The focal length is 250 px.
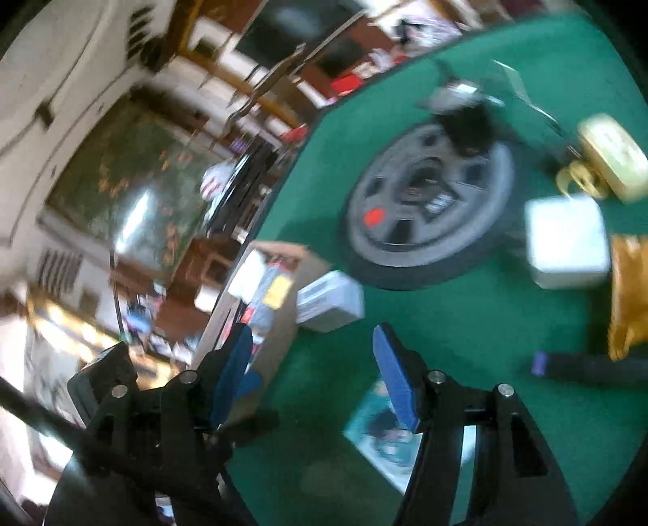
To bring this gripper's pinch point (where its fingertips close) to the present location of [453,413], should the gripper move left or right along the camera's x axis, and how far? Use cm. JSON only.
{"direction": "right", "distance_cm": 4.0}

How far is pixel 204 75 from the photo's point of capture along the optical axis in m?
2.17

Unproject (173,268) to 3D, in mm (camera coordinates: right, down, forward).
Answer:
(-1674, 17, 2725)

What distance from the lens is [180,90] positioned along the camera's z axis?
2397mm

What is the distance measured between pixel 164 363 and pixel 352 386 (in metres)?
3.21

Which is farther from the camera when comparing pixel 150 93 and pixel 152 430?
pixel 150 93

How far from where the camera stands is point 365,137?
36.8 centimetres

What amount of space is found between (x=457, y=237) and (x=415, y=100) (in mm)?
277

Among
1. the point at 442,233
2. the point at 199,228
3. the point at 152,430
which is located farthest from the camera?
the point at 199,228

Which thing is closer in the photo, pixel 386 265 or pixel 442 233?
pixel 442 233

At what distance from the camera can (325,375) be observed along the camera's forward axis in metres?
0.21

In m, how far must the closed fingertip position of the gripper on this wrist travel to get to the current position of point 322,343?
0.11

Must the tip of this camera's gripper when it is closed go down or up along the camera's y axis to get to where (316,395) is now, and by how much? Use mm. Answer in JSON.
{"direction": "down", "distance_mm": 78}

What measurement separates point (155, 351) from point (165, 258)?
3.780 ft

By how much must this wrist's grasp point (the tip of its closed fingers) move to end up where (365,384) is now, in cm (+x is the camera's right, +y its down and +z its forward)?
(3.9, 5.2, 4.2)

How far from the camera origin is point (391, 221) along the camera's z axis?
0.23m

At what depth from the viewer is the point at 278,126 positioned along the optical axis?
2725 millimetres

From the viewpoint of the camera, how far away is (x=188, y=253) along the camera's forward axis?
2717mm

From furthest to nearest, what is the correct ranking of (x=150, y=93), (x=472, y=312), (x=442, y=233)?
(x=150, y=93) → (x=442, y=233) → (x=472, y=312)

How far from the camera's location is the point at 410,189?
0.23 m

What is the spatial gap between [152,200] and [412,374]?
10.891 feet

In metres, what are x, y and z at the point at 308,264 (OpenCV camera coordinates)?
(-0.003, -0.003, 0.274)

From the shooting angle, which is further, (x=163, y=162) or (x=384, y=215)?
(x=163, y=162)

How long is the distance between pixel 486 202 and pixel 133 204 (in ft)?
10.96

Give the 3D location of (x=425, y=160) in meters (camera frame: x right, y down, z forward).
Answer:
(0.121, -0.112, 0.228)

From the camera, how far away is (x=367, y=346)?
0.612 ft

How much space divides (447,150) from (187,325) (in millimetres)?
2999
